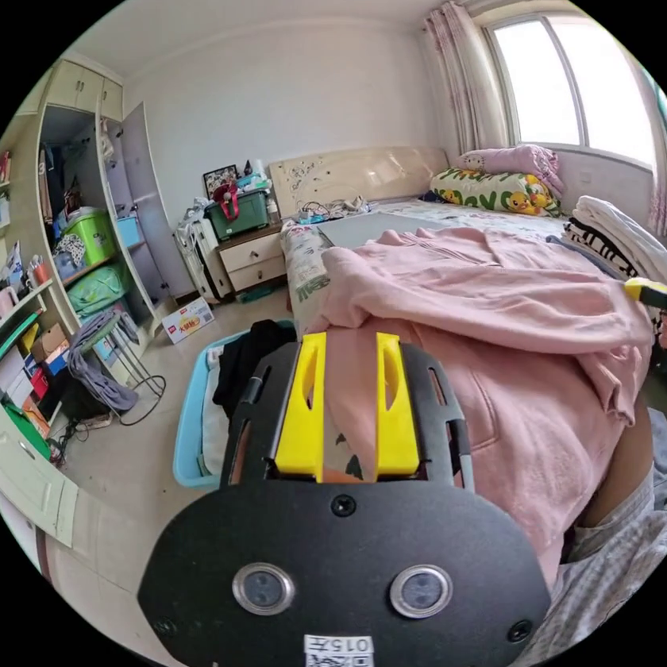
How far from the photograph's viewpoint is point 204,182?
2.309 meters

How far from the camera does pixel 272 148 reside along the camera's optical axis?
229.3 cm

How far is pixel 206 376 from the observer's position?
1061 millimetres

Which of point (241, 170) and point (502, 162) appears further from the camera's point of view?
point (241, 170)

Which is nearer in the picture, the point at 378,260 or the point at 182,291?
the point at 378,260

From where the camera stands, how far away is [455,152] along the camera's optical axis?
93.40 inches

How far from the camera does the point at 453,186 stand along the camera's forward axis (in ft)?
6.536

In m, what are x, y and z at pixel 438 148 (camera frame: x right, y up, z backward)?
(1.616, 2.929, -2.547)

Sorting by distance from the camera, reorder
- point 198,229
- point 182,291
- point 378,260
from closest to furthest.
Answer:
point 378,260
point 198,229
point 182,291

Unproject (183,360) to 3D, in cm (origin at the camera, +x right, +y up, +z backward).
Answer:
(-145.1, -25.8, -188.8)

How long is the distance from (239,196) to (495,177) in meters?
2.775

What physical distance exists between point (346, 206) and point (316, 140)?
120.0cm

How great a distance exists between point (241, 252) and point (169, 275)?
1.507 metres

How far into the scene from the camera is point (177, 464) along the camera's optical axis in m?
0.564

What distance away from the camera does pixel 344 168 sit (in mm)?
2573

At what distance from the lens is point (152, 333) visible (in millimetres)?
2289

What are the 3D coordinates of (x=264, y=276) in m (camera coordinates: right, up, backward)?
(-0.803, 0.654, -2.488)

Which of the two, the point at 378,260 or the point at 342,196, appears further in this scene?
the point at 342,196

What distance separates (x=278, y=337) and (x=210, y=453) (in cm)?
57.7

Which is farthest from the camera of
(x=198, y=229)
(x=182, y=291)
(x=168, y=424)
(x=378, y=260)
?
(x=182, y=291)

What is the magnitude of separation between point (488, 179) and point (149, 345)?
4337 millimetres

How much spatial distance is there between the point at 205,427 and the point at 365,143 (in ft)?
11.845

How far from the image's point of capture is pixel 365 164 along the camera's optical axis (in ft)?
8.487
